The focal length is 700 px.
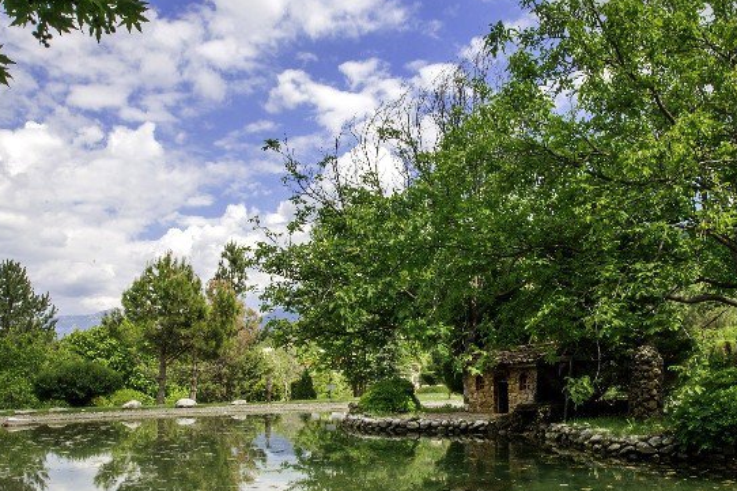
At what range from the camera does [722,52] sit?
13517 millimetres

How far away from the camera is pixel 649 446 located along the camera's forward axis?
13.8 meters

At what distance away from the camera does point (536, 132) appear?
1458cm

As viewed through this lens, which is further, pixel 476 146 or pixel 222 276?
pixel 222 276

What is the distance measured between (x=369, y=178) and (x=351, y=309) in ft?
24.4

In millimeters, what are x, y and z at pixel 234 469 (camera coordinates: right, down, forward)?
(-2597, 4374, 13482)

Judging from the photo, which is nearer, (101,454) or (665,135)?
(665,135)

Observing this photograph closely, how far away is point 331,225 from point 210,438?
9.26 meters

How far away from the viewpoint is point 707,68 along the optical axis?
1284cm

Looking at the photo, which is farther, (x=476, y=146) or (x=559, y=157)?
(x=476, y=146)

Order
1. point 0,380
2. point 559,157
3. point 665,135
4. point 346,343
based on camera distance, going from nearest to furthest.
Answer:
point 665,135 < point 559,157 < point 346,343 < point 0,380

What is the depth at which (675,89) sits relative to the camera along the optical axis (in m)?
13.3

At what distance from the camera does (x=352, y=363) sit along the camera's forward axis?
2512cm

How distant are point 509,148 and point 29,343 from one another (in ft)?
99.0

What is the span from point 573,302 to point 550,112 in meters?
3.96

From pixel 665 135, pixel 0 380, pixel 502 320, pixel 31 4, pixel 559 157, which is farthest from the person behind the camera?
pixel 0 380

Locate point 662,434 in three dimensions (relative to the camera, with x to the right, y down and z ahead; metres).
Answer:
(5.95, 3.83, 13.83)

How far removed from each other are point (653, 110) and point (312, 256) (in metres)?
14.0

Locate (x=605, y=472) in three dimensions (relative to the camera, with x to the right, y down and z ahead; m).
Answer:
(4.31, 4.13, 12.42)

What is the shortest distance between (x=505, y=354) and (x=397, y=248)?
5099mm

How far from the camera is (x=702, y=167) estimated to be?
12.6m

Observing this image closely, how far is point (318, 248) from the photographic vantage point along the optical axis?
25.1m

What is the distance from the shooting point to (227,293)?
1425 inches
